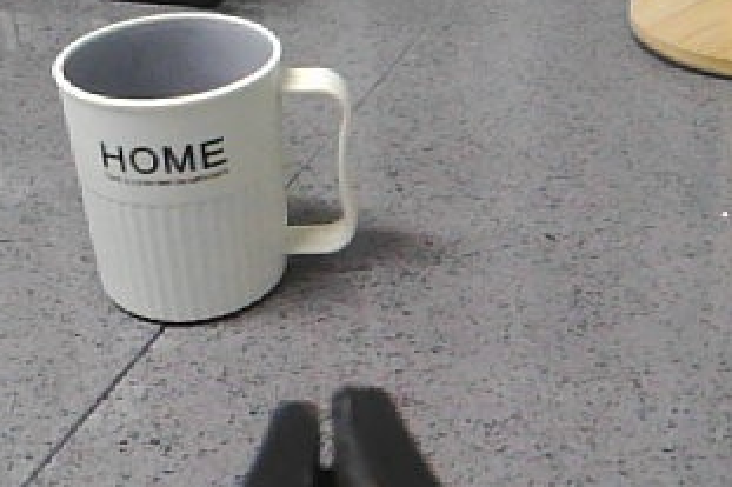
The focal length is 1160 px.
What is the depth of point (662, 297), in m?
0.439
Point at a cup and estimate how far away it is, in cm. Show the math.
Location: (170, 238)
Opposite edges: (184, 12), (251, 303)
Span in the image = sqrt((251 - 184)^2 + (303 - 12)^2) = 299 px
Real span: about 11.4 cm
Depth = focal length * real span / span in the image = 1160 * 11.4 / 299 = 44.2 cm
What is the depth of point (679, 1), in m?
0.656
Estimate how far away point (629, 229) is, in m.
0.481
